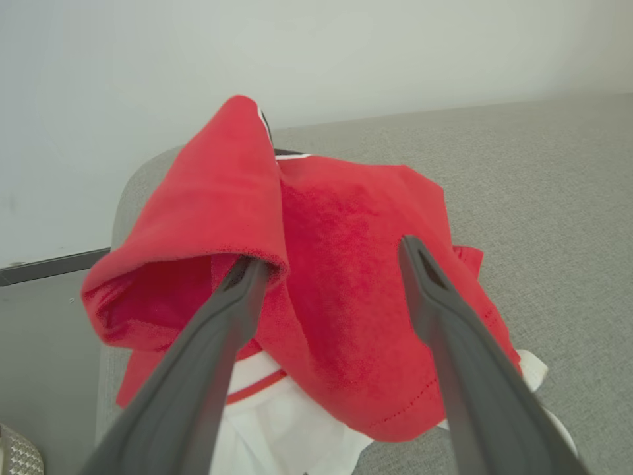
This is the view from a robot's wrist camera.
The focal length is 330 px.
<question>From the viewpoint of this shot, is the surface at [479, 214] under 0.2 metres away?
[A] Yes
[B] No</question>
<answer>[B]</answer>
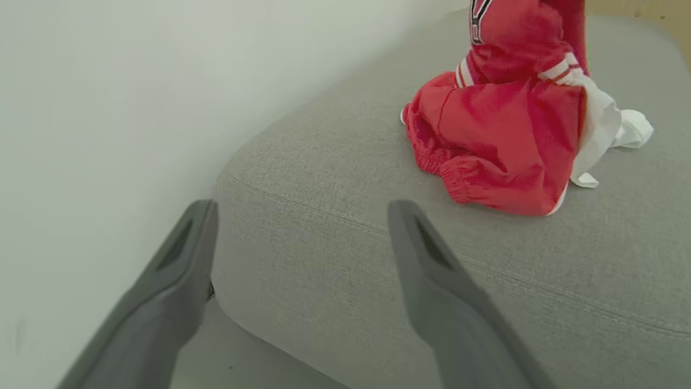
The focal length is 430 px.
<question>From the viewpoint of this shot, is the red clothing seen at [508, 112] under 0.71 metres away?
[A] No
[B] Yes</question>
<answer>[B]</answer>
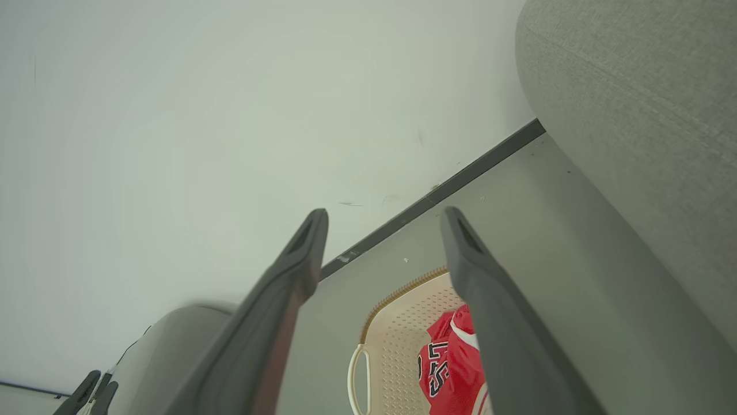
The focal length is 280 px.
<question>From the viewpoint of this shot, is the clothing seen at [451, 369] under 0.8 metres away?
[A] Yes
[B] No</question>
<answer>[A]</answer>
